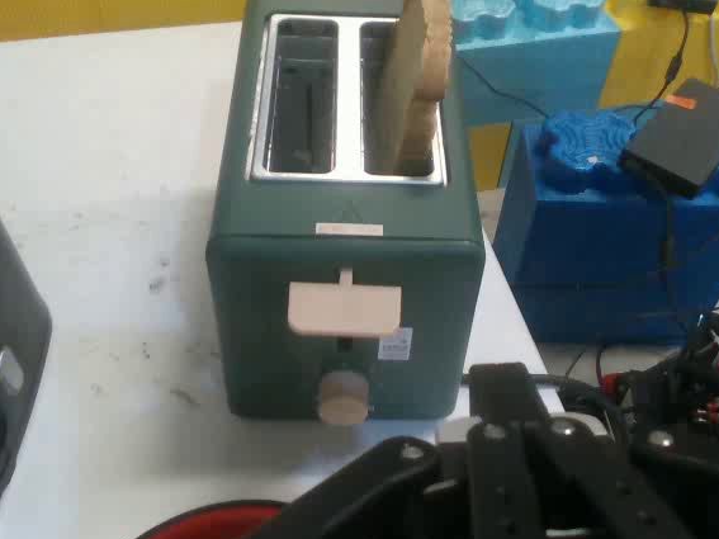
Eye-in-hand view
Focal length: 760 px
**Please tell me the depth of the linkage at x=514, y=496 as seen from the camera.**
About 11.4 cm.

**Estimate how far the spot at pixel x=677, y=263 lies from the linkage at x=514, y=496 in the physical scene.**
About 97.4 cm.

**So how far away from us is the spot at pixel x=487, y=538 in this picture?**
About 10.4 cm.

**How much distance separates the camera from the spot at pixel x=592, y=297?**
About 106.6 cm.

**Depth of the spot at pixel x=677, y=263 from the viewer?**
About 100.5 cm.

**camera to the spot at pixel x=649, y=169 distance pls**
About 89.2 cm.

